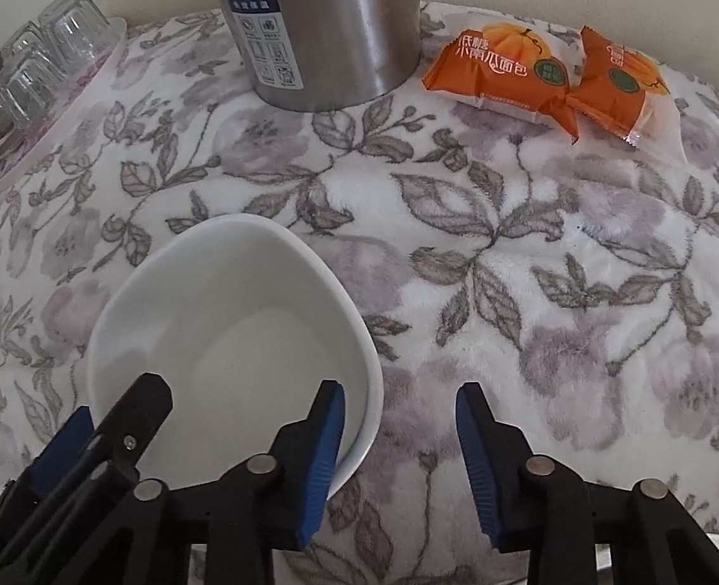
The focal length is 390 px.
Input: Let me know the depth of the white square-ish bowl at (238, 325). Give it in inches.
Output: Around 7.4 in.
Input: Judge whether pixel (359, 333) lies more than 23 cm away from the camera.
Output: No.
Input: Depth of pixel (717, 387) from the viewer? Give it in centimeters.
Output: Around 14.1 cm.
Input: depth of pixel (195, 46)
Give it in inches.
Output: Around 11.4 in.
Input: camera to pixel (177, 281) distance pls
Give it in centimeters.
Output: Around 15.1 cm.
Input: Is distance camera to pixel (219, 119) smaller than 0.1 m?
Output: No.
